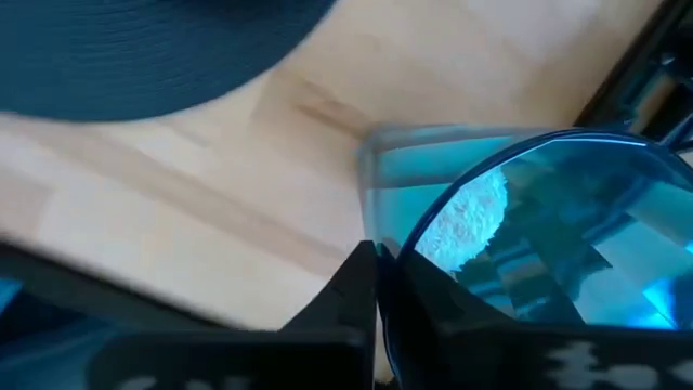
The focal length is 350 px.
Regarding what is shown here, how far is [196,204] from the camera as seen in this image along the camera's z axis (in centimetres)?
24.3

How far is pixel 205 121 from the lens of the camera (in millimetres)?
227

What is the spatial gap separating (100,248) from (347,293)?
24.9cm

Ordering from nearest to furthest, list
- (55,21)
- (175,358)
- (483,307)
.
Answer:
(175,358)
(483,307)
(55,21)

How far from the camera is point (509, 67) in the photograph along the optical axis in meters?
0.238

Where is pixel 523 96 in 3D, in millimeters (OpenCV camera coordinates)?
(125, -69, 246)

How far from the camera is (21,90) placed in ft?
0.685

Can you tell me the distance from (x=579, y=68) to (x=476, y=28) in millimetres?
82

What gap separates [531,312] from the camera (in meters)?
0.125

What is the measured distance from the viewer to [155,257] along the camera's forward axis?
0.827ft

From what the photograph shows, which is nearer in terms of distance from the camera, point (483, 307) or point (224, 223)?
point (483, 307)

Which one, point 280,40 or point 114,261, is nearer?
point 280,40

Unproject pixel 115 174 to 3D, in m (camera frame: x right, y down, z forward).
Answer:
(-0.152, -0.013, 0.231)

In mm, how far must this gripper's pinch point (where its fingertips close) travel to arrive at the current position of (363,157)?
144

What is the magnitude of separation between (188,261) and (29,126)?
0.129m

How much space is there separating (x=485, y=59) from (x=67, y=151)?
0.917 ft

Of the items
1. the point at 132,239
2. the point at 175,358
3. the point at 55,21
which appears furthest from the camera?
the point at 132,239

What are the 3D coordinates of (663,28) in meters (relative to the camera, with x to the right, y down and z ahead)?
(0.213, -0.111, 0.234)

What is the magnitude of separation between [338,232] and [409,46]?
137 millimetres

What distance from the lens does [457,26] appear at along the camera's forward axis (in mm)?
226

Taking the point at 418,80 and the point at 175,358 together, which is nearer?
the point at 175,358

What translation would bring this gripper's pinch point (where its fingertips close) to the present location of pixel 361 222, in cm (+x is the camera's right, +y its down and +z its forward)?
(0.1, 0.2, 15.2)

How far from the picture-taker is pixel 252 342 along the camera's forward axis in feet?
0.115

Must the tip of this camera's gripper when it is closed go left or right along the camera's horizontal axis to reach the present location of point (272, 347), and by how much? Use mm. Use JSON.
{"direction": "left", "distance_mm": 18}

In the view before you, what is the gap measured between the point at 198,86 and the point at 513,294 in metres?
0.206

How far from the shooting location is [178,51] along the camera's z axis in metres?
0.211

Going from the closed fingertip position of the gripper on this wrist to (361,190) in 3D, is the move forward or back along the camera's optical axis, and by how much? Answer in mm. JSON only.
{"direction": "forward", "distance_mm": 144}
